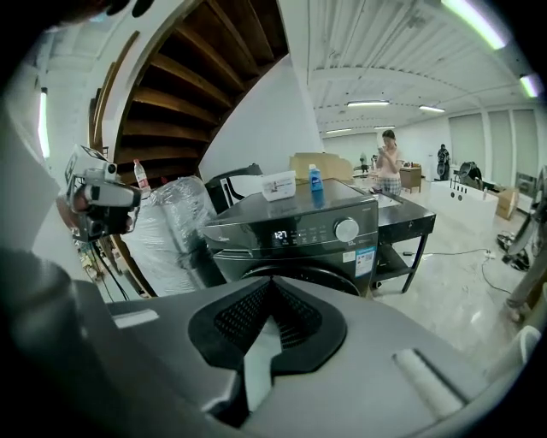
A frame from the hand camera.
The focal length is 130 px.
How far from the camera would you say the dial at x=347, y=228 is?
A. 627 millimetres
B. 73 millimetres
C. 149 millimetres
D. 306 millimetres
D. 306 millimetres

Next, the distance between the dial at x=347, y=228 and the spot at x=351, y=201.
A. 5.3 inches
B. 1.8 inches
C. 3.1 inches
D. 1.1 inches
C. 3.1 inches

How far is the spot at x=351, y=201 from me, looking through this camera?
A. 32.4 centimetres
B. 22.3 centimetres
A. 32.4 centimetres

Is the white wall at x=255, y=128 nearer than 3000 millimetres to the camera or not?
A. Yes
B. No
A. Yes

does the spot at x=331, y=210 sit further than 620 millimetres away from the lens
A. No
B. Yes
A. No

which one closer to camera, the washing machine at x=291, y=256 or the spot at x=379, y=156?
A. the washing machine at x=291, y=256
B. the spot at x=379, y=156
A. the washing machine at x=291, y=256

